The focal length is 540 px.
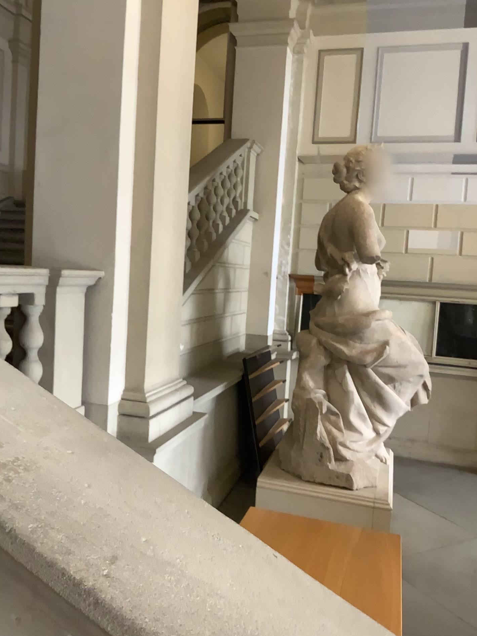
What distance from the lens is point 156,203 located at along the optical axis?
3506 mm

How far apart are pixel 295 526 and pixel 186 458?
123 cm

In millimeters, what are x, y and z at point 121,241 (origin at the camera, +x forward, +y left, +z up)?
(3291, 716, 464)

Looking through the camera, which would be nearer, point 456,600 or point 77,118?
point 77,118

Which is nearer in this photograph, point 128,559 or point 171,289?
point 128,559

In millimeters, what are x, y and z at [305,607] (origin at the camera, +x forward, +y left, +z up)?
(704, -86, -374)

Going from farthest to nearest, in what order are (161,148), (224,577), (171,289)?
1. (171,289)
2. (161,148)
3. (224,577)

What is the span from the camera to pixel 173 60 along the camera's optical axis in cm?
333

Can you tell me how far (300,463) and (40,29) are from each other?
12.7 feet

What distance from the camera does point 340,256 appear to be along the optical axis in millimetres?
4950

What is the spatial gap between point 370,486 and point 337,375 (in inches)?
40.4

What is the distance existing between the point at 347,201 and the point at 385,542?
3.15 meters

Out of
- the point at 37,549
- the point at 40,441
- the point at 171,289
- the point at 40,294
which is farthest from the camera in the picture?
the point at 171,289

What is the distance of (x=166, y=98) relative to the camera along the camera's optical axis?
3.37 metres

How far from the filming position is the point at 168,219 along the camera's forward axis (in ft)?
11.8

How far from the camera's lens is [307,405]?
16.2 ft

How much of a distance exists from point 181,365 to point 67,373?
1.13m

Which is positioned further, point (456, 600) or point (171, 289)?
point (456, 600)

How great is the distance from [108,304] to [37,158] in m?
0.99

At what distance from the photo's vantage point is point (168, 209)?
3574 millimetres

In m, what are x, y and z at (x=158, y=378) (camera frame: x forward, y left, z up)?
(3.66, 0.54, -0.41)

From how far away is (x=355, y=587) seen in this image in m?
2.28

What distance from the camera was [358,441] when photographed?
490 cm
